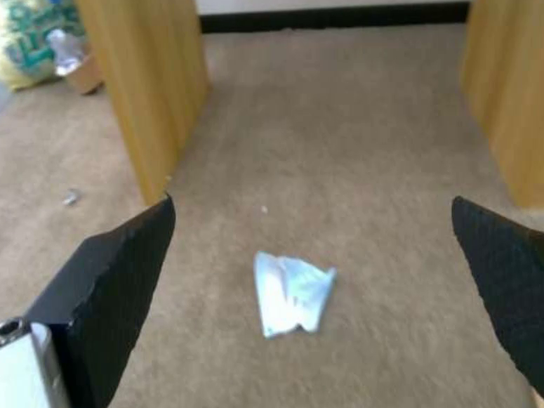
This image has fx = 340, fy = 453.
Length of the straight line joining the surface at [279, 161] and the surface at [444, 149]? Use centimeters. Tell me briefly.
Around 33.5 centimeters, point to point.

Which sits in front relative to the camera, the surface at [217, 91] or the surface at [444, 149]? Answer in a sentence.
The surface at [444, 149] is the nearer one.

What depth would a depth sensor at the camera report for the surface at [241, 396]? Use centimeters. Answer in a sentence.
The camera is 43.2 centimeters from the surface at [241, 396].

